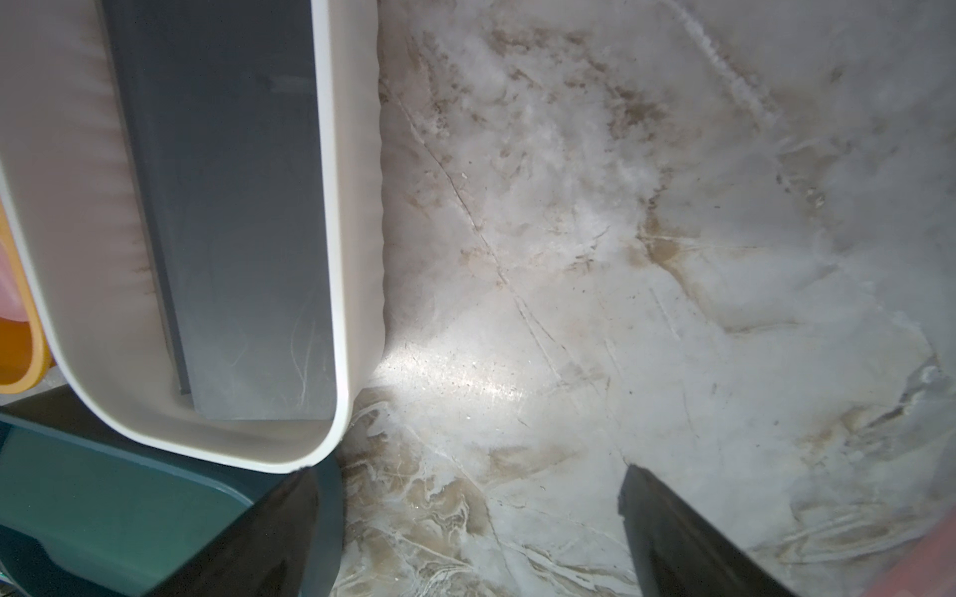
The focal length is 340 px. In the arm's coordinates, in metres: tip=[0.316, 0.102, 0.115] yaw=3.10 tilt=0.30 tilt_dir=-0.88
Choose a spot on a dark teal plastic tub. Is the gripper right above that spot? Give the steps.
Dark teal plastic tub: pixel (111, 508)
Going straight down, the gripper lands at: (510, 347)
Offset right in the picture ≈ -0.228 m
Offset up in the picture ≈ -0.090 m
Picture right, in the arm's axes = (cos(yaw), sin(yaw)) = (cos(3.10), sin(3.10)) = (-0.999, 0.042)
Picture up, in the arm's axes = (-sin(yaw), cos(yaw)) = (-0.042, -0.999)
Move = offset right × picture right + offset up × picture up = -0.228 × (-0.999, 0.042) + (-0.090) × (-0.042, -0.999) = (0.232, 0.080) m
Target = tip + move = (0.316, 0.102) + (0.232, 0.080) = (0.548, 0.182) m
Distance to move = √(0.232² + 0.080²) = 0.245 m
Lined up (within 0.02 m)? 0.245 ≥ 0.02, so no
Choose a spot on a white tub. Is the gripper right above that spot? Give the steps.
White tub: pixel (107, 334)
Going straight down, the gripper lands at: (510, 347)
Offset right in the picture ≈ -0.216 m
Offset up in the picture ≈ 0.009 m
Picture right, in the arm's axes = (cos(yaw), sin(yaw)) = (cos(3.10), sin(3.10)) = (-0.999, 0.042)
Picture up, in the arm's axes = (-sin(yaw), cos(yaw)) = (-0.042, -0.999)
Move = offset right × picture right + offset up × picture up = -0.216 × (-0.999, 0.042) + 0.009 × (-0.042, -0.999) = (0.215, -0.018) m
Target = tip + move = (0.316, 0.102) + (0.215, -0.018) = (0.531, 0.084) m
Distance to move = √(0.215² + (-0.018)²) = 0.216 m
Lined up (within 0.02 m)? 0.216 ≥ 0.02, so no
